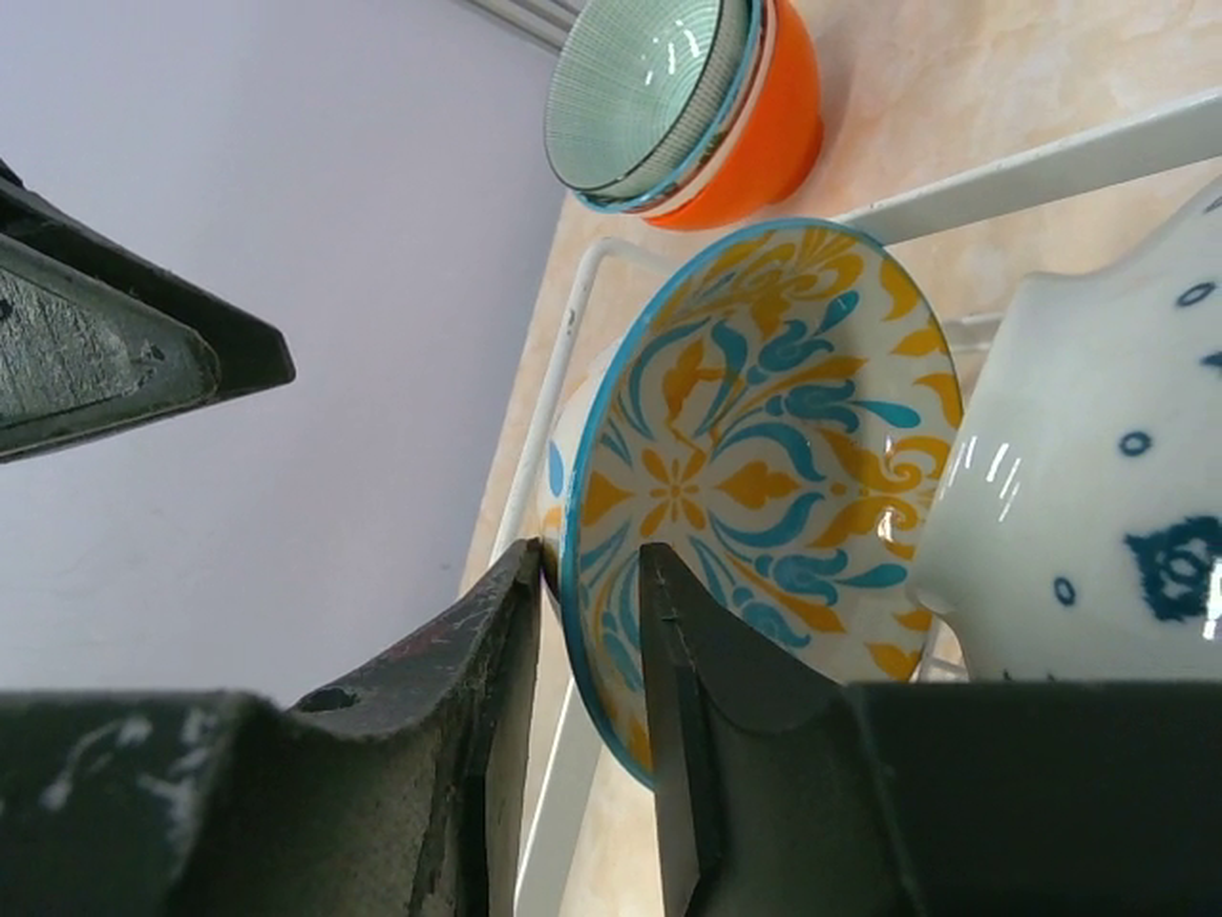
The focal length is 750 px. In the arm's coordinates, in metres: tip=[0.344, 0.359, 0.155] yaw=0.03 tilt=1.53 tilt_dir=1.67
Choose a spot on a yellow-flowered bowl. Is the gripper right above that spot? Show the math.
Yellow-flowered bowl: at (766, 425)
Spot straight below the gripper: (894, 650)
Error right in the picture ≈ 0.008 m (as if seen from straight overhead; perspective puts the point's pixel left of the landing spot)
Error up in the picture ≈ 0.048 m
Picture right, in the arm's axes = (cos(yaw), sin(yaw)) = (cos(0.03), sin(0.03)) = (1.000, 0.030)
Picture up, in the arm's axes = (-sin(yaw), cos(yaw)) = (-0.030, 1.000)
Move = error right * picture right + error up * picture up = 0.008 * (1.000, 0.030) + 0.048 * (-0.030, 1.000) = (0.007, 0.048) m
Target = tip + move = (0.344, 0.359) + (0.007, 0.048) = (0.351, 0.407) m
Distance to move = sqrt(0.007^2 + 0.048^2) = 0.049 m
Lined up (within 0.02 m)? 0.049 >= 0.02, so no
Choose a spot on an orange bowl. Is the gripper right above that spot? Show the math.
Orange bowl: at (774, 153)
Spot straight below the gripper: (894, 650)
Error right in the picture ≈ -0.003 m
Error up in the picture ≈ 0.222 m
Picture right, in the arm's axes = (cos(yaw), sin(yaw)) = (cos(0.03), sin(0.03)) = (1.000, 0.030)
Picture up, in the arm's axes = (-sin(yaw), cos(yaw)) = (-0.030, 1.000)
Move = error right * picture right + error up * picture up = -0.003 * (1.000, 0.030) + 0.222 * (-0.030, 1.000) = (-0.010, 0.222) m
Target = tip + move = (0.344, 0.359) + (-0.010, 0.222) = (0.334, 0.581) m
Distance to move = sqrt((-0.010)^2 + 0.222^2) = 0.222 m
Lined up (within 0.02 m)? 0.222 >= 0.02, so no
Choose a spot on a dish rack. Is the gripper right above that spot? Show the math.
Dish rack: at (1177, 134)
Spot straight below the gripper: (894, 650)
Error right in the picture ≈ 0.108 m
Error up in the picture ≈ 0.010 m
Picture right, in the arm's axes = (cos(yaw), sin(yaw)) = (cos(0.03), sin(0.03)) = (1.000, 0.030)
Picture up, in the arm's axes = (-sin(yaw), cos(yaw)) = (-0.030, 1.000)
Move = error right * picture right + error up * picture up = 0.108 * (1.000, 0.030) + 0.010 * (-0.030, 1.000) = (0.108, 0.013) m
Target = tip + move = (0.344, 0.359) + (0.108, 0.013) = (0.452, 0.372) m
Distance to move = sqrt(0.108^2 + 0.013^2) = 0.109 m
Lined up (within 0.02 m)? 0.109 >= 0.02, so no
